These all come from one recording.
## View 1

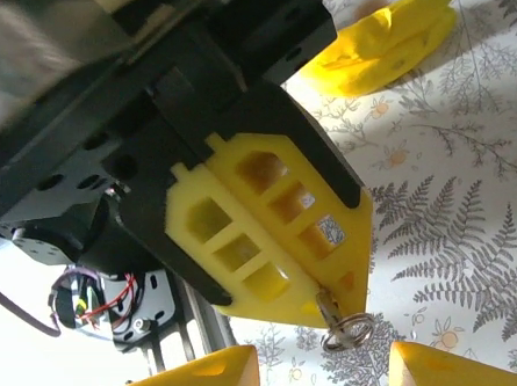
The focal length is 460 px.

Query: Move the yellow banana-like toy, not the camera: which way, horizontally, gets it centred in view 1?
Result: left
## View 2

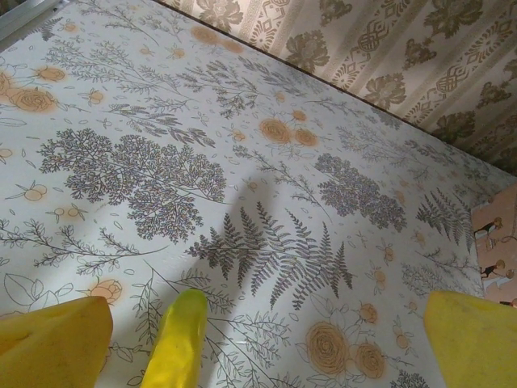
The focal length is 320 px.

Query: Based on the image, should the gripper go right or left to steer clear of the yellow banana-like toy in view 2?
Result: right
